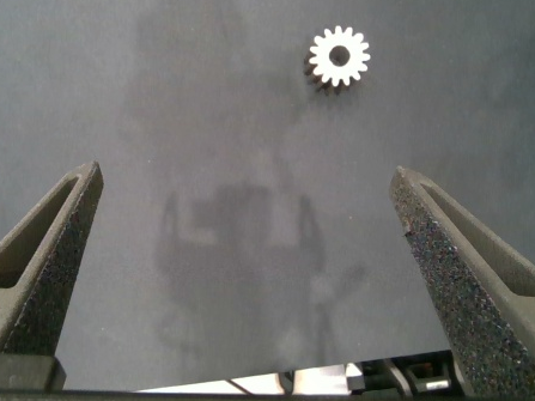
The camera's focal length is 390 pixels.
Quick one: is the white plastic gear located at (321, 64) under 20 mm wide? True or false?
false
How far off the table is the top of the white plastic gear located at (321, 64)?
~25 mm
